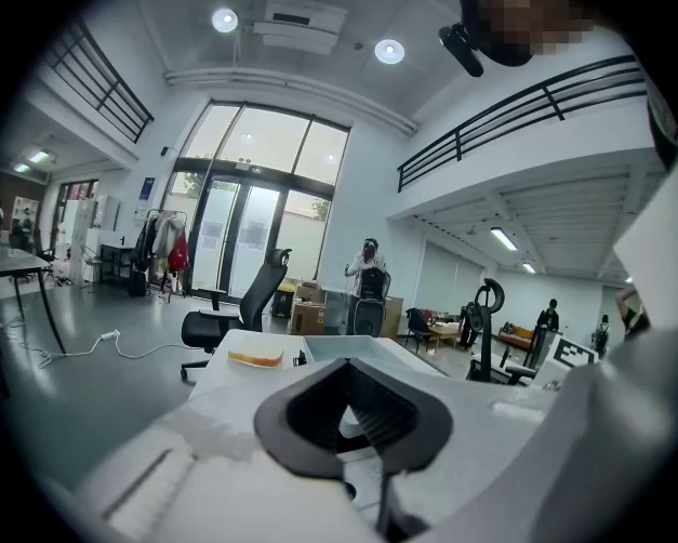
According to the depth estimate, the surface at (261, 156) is 265 cm from the camera.
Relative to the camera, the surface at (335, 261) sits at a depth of 292 cm.
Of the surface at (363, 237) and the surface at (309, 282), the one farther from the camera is the surface at (363, 237).
